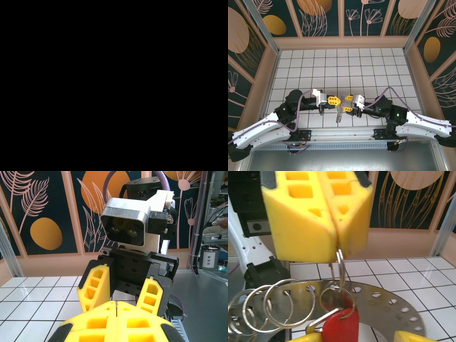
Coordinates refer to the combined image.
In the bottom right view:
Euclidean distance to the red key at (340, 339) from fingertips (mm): 11
